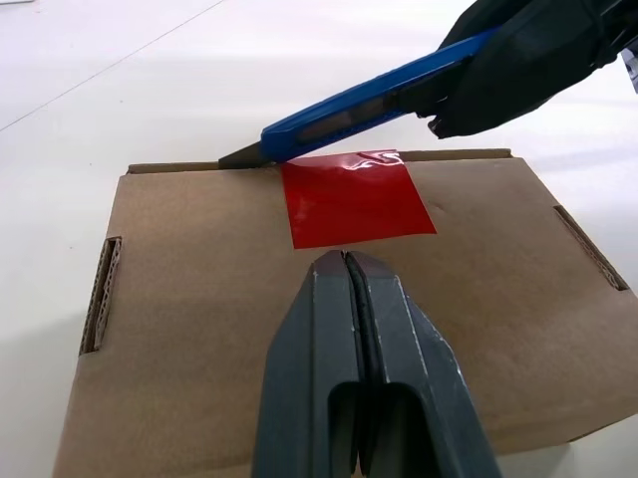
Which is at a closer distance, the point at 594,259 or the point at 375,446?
the point at 375,446

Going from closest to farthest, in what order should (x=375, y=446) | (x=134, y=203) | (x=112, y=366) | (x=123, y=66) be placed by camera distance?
(x=375, y=446) → (x=112, y=366) → (x=134, y=203) → (x=123, y=66)

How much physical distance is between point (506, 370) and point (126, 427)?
8.7 cm

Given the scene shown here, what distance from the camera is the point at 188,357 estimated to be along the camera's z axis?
0.299 ft

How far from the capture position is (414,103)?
11.7cm

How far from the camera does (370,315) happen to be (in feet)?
0.220

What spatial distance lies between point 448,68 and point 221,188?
0.077 metres

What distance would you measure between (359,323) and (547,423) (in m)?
0.058

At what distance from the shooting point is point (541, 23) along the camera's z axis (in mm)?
97

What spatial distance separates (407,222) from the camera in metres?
0.128

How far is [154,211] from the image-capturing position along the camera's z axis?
0.397 feet

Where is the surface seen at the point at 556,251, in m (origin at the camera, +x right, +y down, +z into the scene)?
(0.077, 0.004, 0.125)

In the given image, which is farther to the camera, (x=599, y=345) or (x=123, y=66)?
(x=123, y=66)

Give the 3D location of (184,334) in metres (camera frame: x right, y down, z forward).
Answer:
(-0.032, 0.023, 0.095)

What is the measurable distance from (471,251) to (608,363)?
45 millimetres

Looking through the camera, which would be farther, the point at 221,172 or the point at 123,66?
the point at 123,66

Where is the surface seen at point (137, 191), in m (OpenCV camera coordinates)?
(-0.058, -0.016, 0.126)

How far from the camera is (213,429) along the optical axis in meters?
0.081

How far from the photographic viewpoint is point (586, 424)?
0.302ft

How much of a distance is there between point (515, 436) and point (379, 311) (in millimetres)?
53

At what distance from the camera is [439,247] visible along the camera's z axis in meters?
0.122

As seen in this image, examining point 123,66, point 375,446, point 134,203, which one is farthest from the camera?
point 123,66
